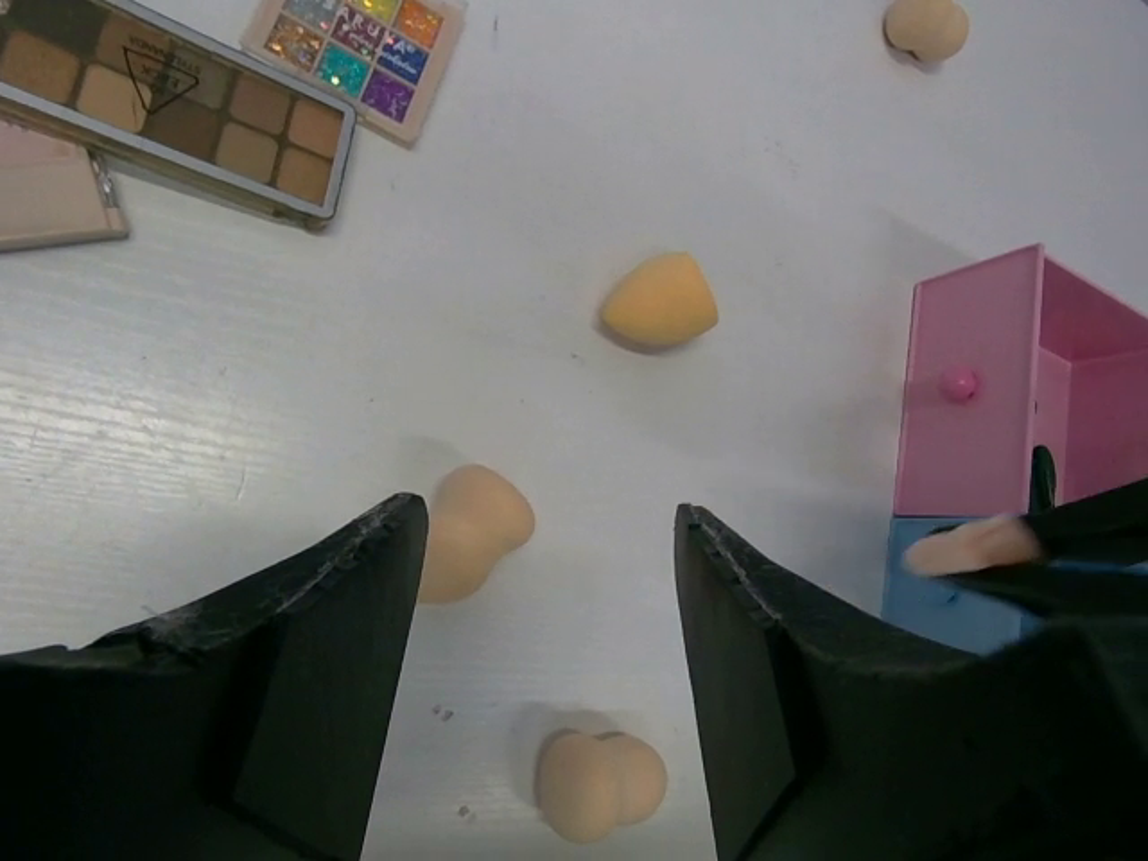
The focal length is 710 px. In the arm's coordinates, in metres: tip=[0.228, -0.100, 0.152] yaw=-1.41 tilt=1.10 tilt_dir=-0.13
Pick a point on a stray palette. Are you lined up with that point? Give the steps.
Stray palette: pixel (61, 189)
Where the gripper would land if lowered straight down: (382, 524)
Error right in the picture ≈ -0.112 m
Error up in the picture ≈ 0.107 m
Picture right, in the arm's axes = (cos(yaw), sin(yaw)) = (cos(-1.41), sin(-1.41)) = (0.160, -0.987)
Picture up, in the arm's axes = (-sin(yaw), cos(yaw)) = (0.987, 0.160)
Move = error right × picture right + error up × picture up = -0.112 × (0.160, -0.987) + 0.107 × (0.987, 0.160) = (0.088, 0.128) m
Target = tip + move = (0.228, -0.100) + (0.088, 0.128) = (0.316, 0.028) m
Distance to move = √(0.088² + 0.128²) = 0.155 m
Lined up (within 0.02 m)? 0.155 ≥ 0.02, so no
